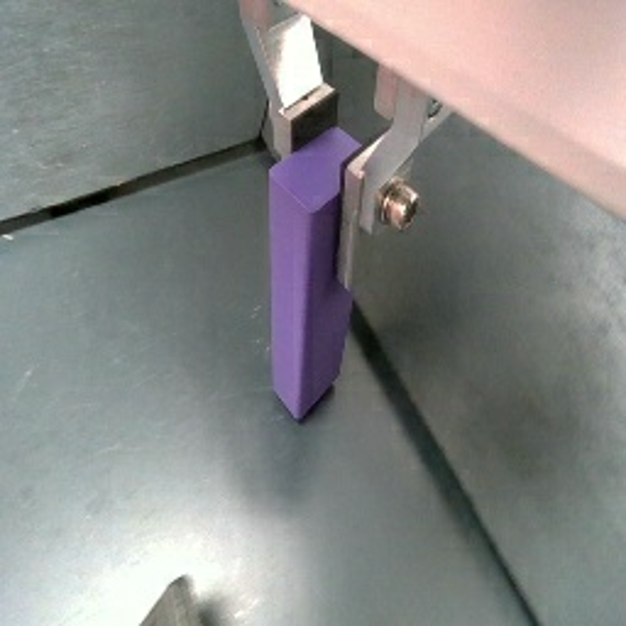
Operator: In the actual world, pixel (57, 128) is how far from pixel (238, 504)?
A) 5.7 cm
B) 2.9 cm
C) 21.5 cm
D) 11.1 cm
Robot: C
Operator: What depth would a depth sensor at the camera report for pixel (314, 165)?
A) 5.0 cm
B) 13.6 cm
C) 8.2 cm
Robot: B
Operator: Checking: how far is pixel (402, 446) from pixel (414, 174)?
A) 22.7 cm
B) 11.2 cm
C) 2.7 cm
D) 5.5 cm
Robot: B
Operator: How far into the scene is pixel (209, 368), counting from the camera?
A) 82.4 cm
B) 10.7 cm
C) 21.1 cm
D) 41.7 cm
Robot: C
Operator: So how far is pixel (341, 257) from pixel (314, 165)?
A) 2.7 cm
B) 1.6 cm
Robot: A
